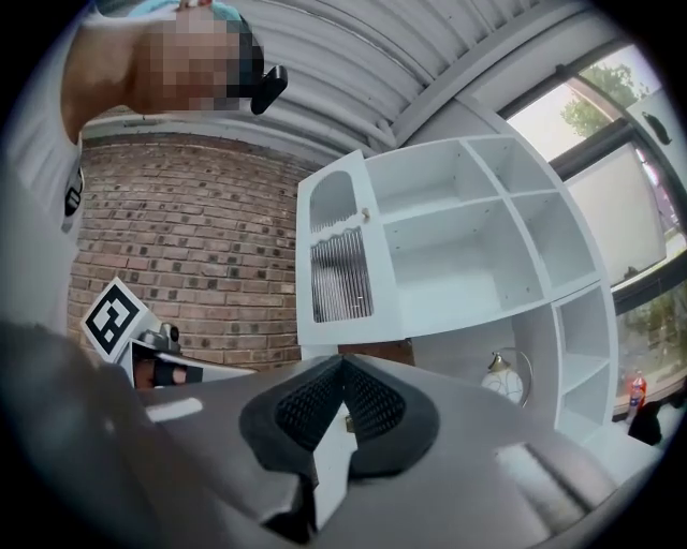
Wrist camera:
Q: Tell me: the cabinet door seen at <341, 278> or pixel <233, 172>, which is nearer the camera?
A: The cabinet door seen at <341, 278>.
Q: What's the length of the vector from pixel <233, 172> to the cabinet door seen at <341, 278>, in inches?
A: Approx. 37.7 in.
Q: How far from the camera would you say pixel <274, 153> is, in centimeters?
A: Approx. 99.2 cm.
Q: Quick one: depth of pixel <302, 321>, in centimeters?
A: Approx. 46.0 cm.
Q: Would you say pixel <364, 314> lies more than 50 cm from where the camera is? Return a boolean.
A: False
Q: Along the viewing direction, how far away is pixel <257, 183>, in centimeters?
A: Approx. 83.5 cm.
